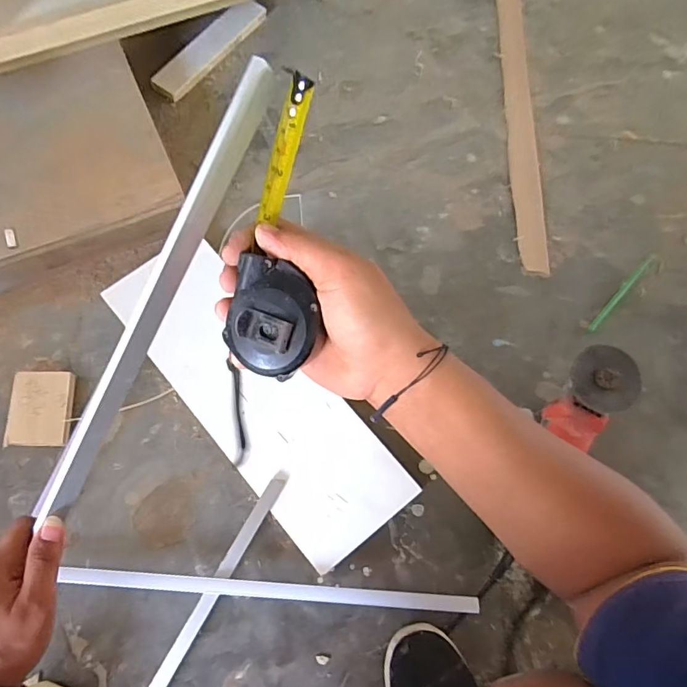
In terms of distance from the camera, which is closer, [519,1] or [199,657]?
[199,657]

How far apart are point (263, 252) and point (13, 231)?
1.827 ft

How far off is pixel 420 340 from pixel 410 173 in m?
0.628

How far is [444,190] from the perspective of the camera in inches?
33.93

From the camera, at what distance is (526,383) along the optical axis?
735 millimetres

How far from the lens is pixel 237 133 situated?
0.985 ft

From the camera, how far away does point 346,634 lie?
558 millimetres

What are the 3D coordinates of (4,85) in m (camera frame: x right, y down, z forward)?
(-0.499, -0.365, 0.758)

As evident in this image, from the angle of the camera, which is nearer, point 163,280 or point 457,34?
point 163,280

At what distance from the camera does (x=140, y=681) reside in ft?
1.666

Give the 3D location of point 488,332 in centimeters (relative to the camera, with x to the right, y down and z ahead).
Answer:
(20.9, -0.5, 76.2)

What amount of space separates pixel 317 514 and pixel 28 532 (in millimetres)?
356

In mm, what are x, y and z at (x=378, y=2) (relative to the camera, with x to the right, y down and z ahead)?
(52, -578, 1004)

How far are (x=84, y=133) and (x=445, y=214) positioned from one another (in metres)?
0.551

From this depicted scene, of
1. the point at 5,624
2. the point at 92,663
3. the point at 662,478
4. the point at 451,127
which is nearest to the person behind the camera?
the point at 5,624

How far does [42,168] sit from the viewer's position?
719 millimetres

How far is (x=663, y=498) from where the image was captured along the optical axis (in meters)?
0.698

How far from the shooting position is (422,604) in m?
0.567

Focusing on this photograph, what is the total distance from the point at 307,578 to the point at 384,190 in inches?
23.93

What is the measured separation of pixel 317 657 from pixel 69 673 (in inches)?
11.84

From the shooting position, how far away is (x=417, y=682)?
1.636ft

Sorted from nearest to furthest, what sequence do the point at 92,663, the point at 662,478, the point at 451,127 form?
1. the point at 92,663
2. the point at 662,478
3. the point at 451,127

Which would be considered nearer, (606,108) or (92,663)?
(92,663)
